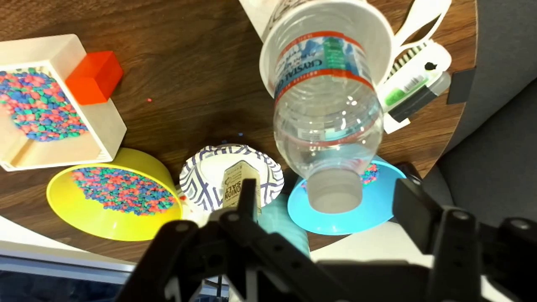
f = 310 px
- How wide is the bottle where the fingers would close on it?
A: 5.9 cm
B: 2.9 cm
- A
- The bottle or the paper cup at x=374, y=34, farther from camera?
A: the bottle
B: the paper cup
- B
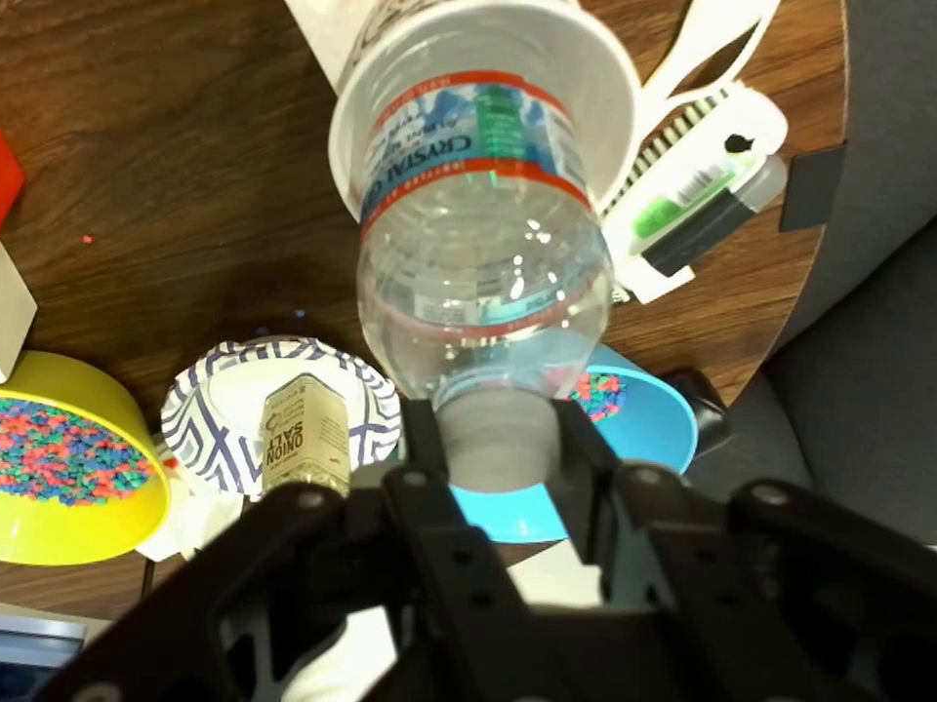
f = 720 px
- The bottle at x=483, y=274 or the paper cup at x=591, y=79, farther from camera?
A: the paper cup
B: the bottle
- A
